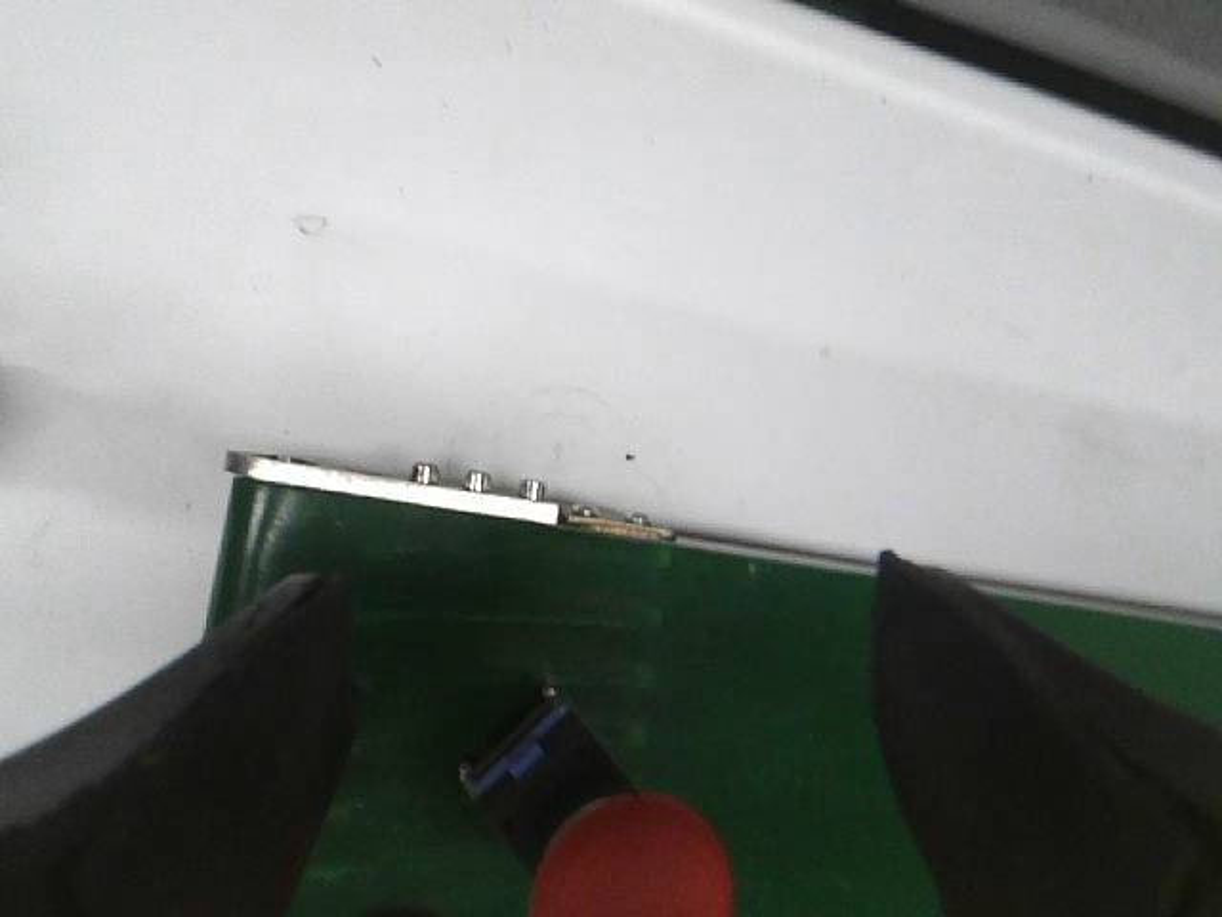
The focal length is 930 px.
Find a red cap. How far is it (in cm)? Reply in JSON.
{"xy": [638, 854], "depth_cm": 17.3}
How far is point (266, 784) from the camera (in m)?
0.090
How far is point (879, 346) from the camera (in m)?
0.346
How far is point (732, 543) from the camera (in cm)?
32.6
